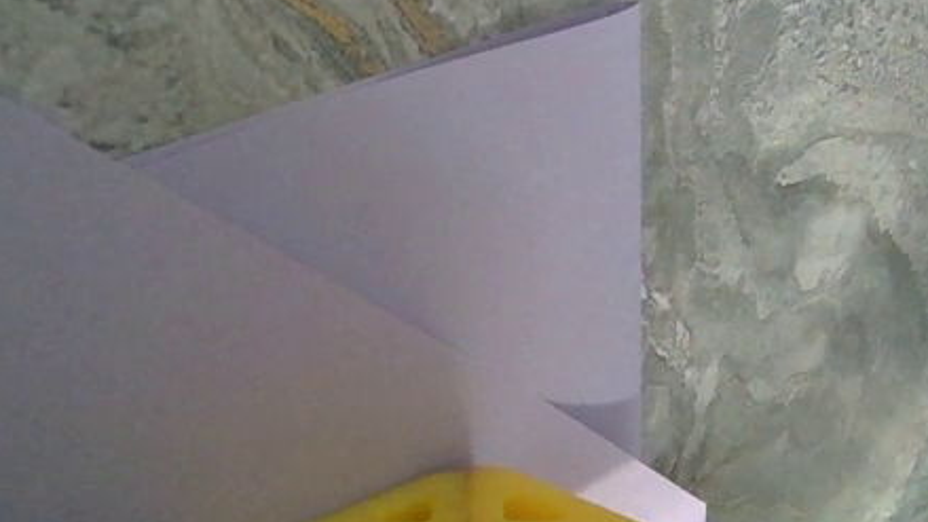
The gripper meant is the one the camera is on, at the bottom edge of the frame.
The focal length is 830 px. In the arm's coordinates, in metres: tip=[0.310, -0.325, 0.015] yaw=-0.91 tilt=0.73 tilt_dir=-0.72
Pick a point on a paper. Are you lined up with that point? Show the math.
Paper: pixel (77, 360)
Where the gripper would land, going straight down: (452, 512)
Gap right in the image ~ -0.037 m
Gap up in the image ~ 0.034 m
Image right, in the arm's axes = (cos(yaw), sin(yaw)) = (cos(-0.91), sin(-0.91)) = (0.614, -0.790)
Image up, in the arm's axes = (-sin(yaw), cos(yaw)) = (0.790, 0.614)
Move = gap right * image right + gap up * image up = -0.037 * (0.614, -0.790) + 0.034 * (0.790, 0.614) = (0.004, 0.050) m
New position = tip + move = (0.310, -0.325) + (0.004, 0.050) = (0.314, -0.275) m
Length of the move = sqrt(0.004**2 + 0.050**2) = 0.050 m
Lined up (within 0.02 m)? 0.050 >= 0.02, so no
